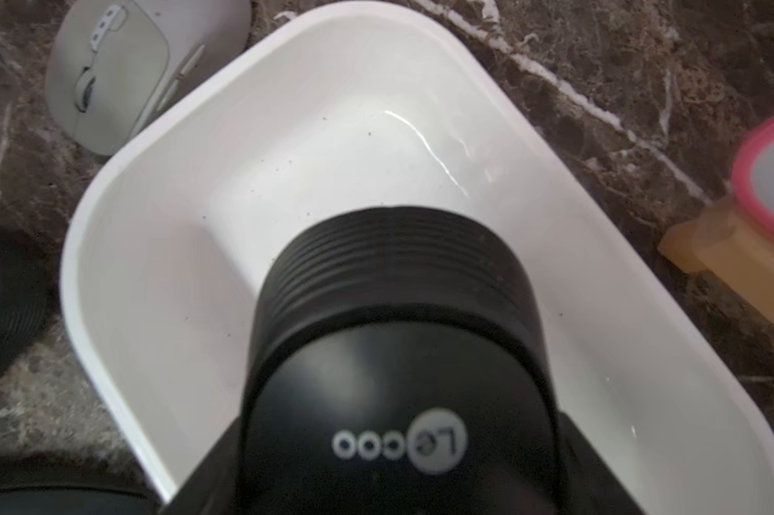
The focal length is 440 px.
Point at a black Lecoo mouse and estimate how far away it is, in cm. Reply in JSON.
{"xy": [400, 375], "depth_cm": 6.7}
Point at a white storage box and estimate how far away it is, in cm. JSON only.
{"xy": [138, 275], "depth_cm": 17.5}
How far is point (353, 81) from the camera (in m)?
0.208
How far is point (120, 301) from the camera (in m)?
0.162
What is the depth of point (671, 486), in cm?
18.3
